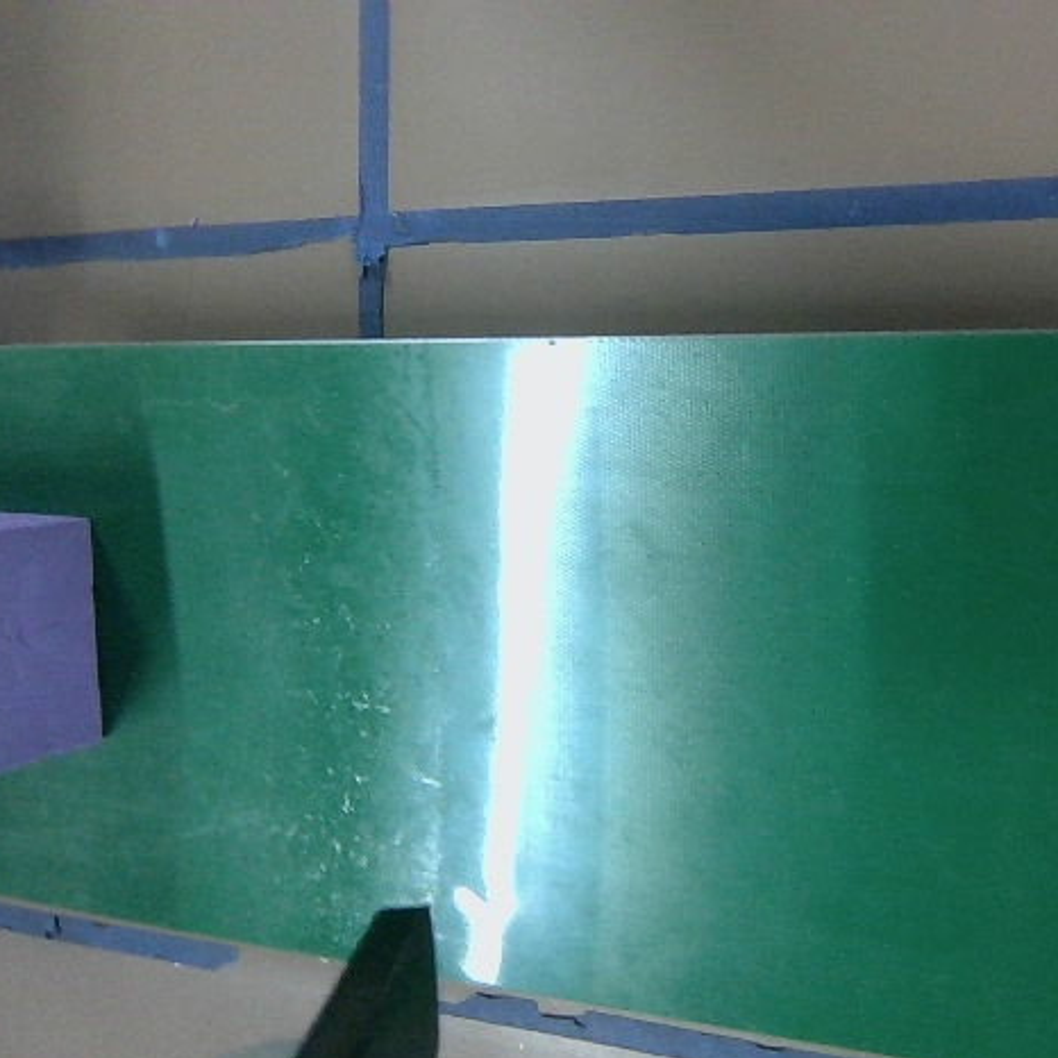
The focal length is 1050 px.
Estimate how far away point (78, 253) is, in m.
0.344
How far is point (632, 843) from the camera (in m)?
0.230
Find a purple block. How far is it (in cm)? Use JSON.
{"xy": [17, 607], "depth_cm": 24.8}
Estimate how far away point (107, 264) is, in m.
0.340
